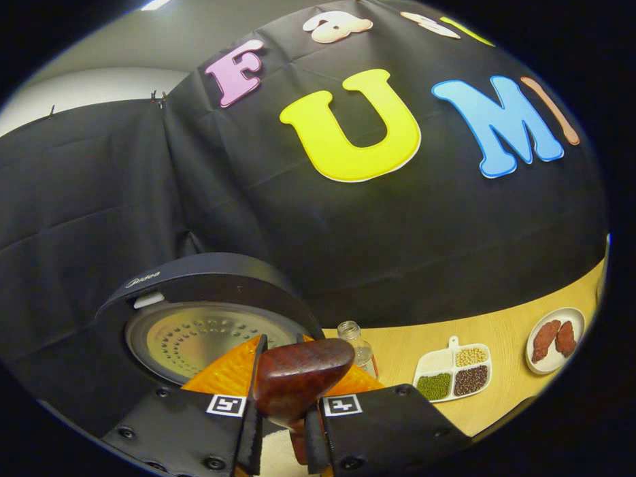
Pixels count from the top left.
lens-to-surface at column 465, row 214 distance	16.8 inches
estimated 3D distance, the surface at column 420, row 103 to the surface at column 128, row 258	42.0 inches
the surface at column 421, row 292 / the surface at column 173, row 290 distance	22.2 inches
